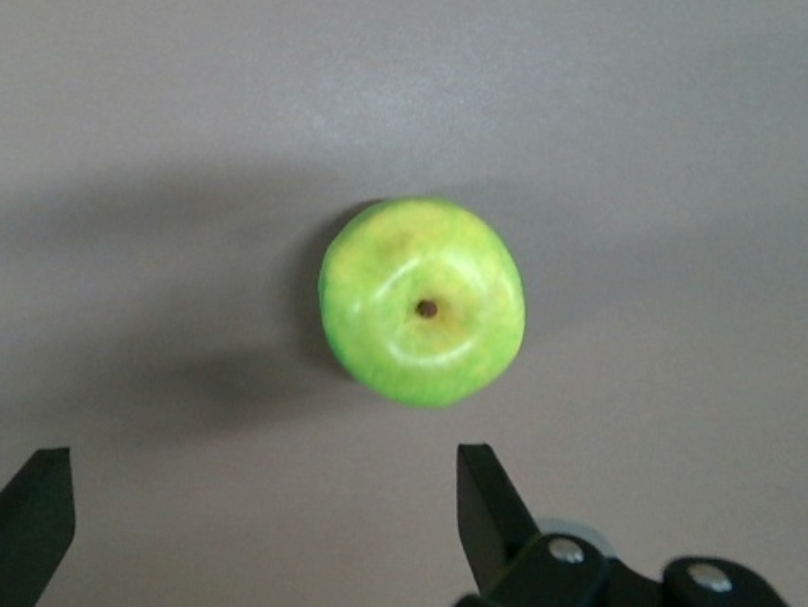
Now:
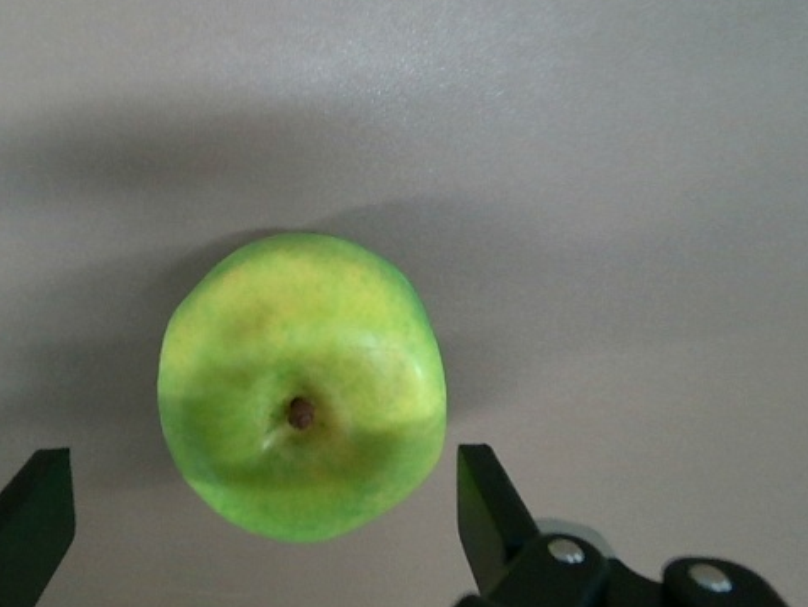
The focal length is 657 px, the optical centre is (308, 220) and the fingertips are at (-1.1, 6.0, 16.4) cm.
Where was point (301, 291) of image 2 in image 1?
[430, 223]
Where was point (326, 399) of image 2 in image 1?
[446, 298]
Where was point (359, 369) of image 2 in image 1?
[470, 275]
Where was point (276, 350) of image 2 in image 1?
[414, 262]
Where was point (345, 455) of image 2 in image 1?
[460, 336]
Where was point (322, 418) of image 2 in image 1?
[442, 313]
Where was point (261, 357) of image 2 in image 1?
[403, 267]
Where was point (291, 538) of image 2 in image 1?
[421, 399]
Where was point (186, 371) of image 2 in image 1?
[350, 278]
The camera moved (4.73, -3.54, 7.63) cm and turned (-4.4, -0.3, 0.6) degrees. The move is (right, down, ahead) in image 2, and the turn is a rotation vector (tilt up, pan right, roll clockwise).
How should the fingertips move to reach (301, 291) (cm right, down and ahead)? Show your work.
Match in image 1: (430, 223)
Lens distortion: small
With the camera's turn undone = (430, 223) rotated by (4.4, 0.3, -0.6) degrees = (434, 171)
Disparity in x = 434 − 301 = 133 px
Pixels from centre = 434 − 308 = 126 px
Depth = (focal length × move right − pixels from centre × move ahead) ÷ disparity = (657 × 4.73 − 126 × 7.63) ÷ 133 = (3107.61 − 961.38) ÷ 133 = 2146.23 ÷ 133 = 16.1 cm
Right of the camera = (x − centre x) × depth ÷ focal length = (301 − 308) × 16.1 ÷ 657 = -0.2 cm
Down from the camera = (y − centre y) × depth ÷ focal length = (291 − 220) × 16.1 ÷ 657 = 1.7 cm
From the fingertips = (right, down, depth) − fingertips = (-0.2, 1.7, 16.1) − (-1.1, 6.0, 16.4) = (0.9, -4.3, -0.3) cm
Between the fingers? no
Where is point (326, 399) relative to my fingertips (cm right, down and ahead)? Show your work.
Match in image 1: (446, 298)
Lens distortion: small
With the camera's turn undone = (446, 298) rotated by (4.4, 0.3, -0.6) degrees = (449, 246)
Disparity in y = 246 − 399 = -153 px
Pixels from centre = 246 − 220 = 26 px
Depth = (focal length × move down − pixels from centre × move ahead) ÷ disparity = (657 × (-3.54) − 26 × 7.63) ÷ (-153) = (-2325.78 − 198.38) ÷ (-153) = -2524.16 ÷ (-153) = 16.5 cm
Right of the camera = (x − centre x) × depth ÷ focal length = (326 − 308) × 16.5 ÷ 657 = 0.5 cm
Down from the camera = (y − centre y) × depth ÷ focal length = (399 − 220) × 16.5 ÷ 657 = 4.5 cm
From the fingertips = (right, down, depth) − fingertips = (0.5, 4.5, 16.5) − (-1.1, 6.0, 16.4) = (1.6, -1.5, 0.1) cm
Between the fingers? maybe
